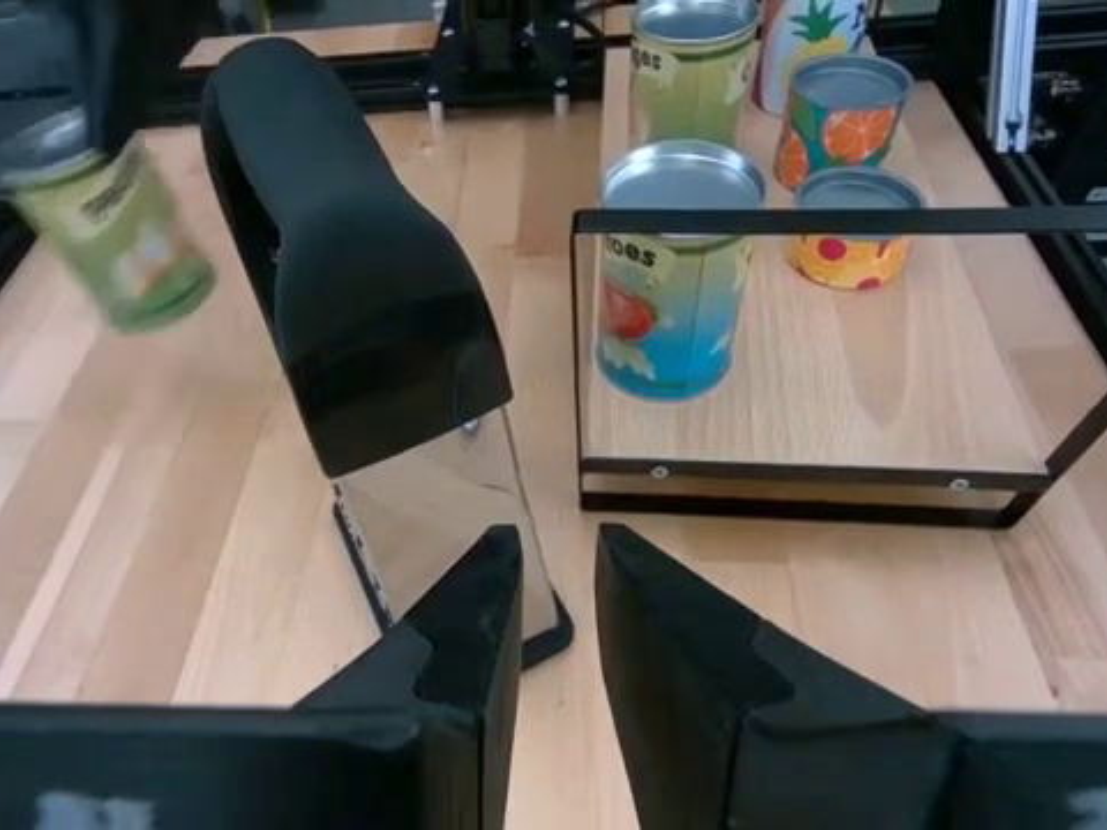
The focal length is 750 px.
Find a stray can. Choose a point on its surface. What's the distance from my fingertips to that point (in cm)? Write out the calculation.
Where the fingertips would meet: at (553, 552), depth ≈ 11.0 cm
Stray can: at (695, 47), depth ≈ 38.0 cm
Ahead = object depth - fingertip depth = 38.0 - 11.0 = 27.0 cm
Right of the fingertips ≈ 9.8 cm
Down from the fingertips ≈ -21.2 cm
Distance = sqrt(ahead^2 + right^2 + down^2) = sqrt(27.0^2 + 9.8^2 + (-21.2)^2) = 35.7 cm
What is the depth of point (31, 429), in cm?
45.1
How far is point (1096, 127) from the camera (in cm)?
60.3
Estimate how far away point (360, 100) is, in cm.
64.5
